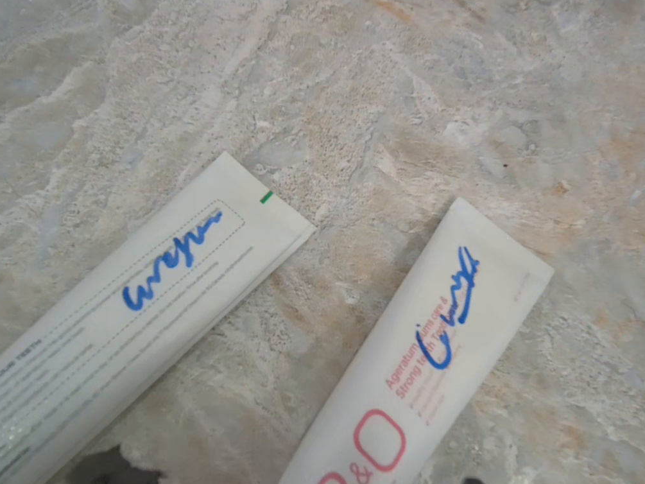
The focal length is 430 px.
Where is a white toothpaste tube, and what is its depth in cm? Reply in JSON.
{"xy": [473, 285], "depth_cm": 16.3}
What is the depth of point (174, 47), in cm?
19.7
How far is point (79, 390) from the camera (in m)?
0.123
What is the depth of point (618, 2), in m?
0.260
